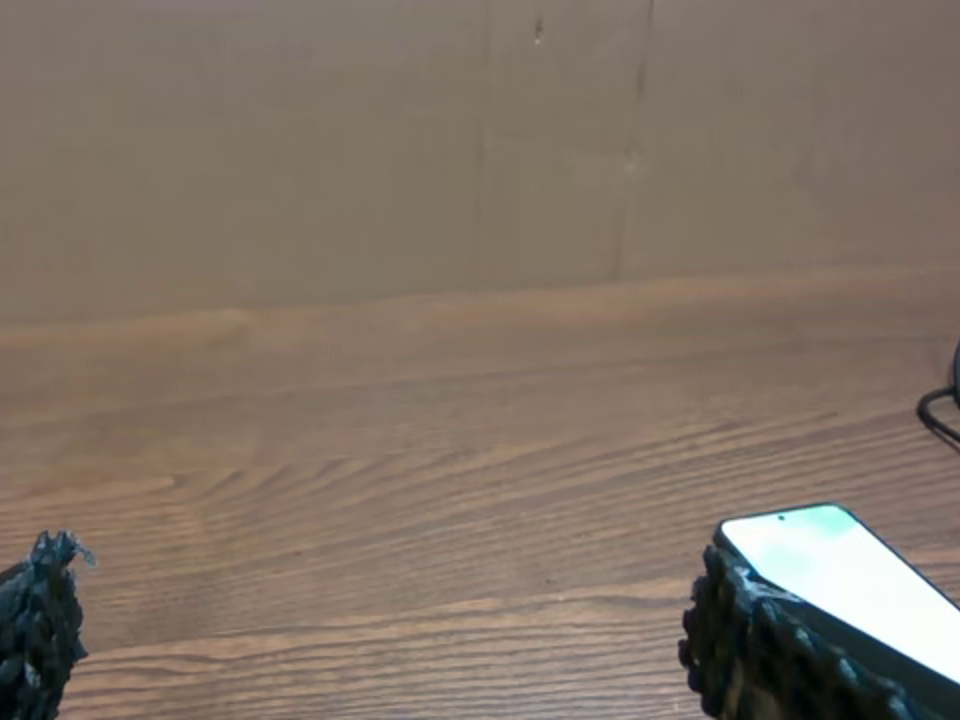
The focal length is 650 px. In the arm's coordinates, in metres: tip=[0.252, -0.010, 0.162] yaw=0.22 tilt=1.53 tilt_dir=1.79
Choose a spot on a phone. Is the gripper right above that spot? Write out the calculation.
Phone: pixel (861, 581)
Going straight down, the gripper lands: below the picture
Error right in the picture: about 0.222 m
Error up in the picture: about 0.150 m
Picture right, in the arm's axes = (cos(yaw), sin(yaw)) = (cos(0.22), sin(0.22)) = (0.976, 0.218)
Picture up, in the arm's axes = (-sin(yaw), cos(yaw)) = (-0.218, 0.976)
Move = error right * picture right + error up * picture up = 0.222 * (0.976, 0.218) + 0.150 * (-0.218, 0.976) = (0.184, 0.195) m
Target = tip + move = (0.252, -0.010) + (0.184, 0.195) = (0.436, 0.185) m
Length of the move = sqrt(0.184^2 + 0.195^2) = 0.268 m
Lined up (within 0.02 m)? 0.268 >= 0.02, so no
